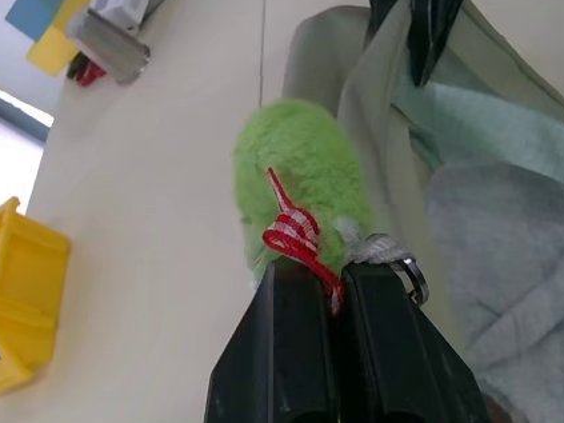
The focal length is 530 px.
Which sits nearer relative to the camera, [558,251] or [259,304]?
[259,304]

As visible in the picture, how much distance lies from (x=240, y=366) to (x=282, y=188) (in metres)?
0.034

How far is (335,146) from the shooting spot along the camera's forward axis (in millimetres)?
101

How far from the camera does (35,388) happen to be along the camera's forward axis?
19.66 inches

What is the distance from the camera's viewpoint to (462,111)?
0.193m

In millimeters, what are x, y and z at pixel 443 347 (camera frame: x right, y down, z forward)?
(21, 18, 70)

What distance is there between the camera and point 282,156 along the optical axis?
0.095 meters

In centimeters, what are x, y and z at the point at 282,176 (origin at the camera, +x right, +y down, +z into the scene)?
(0.0, -0.6, 9.3)

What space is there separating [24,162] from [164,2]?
0.466 m

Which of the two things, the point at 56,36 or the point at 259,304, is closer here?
the point at 259,304

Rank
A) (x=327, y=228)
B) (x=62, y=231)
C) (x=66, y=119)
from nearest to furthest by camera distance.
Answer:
(x=327, y=228) → (x=62, y=231) → (x=66, y=119)

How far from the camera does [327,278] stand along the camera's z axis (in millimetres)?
81

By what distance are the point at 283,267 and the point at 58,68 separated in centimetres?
83.0

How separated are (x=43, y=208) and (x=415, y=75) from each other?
23.49 inches

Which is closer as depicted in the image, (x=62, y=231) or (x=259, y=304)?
(x=259, y=304)

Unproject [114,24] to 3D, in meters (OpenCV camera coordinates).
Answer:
(-0.204, -0.227, 0.644)

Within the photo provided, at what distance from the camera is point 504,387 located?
0.198 m

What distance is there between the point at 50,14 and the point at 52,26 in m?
0.024

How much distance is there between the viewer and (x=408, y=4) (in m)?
0.180

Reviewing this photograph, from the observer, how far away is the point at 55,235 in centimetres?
56.6

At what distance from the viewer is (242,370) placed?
0.066 metres

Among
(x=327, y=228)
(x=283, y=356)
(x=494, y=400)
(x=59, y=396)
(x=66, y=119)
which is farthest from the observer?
(x=66, y=119)
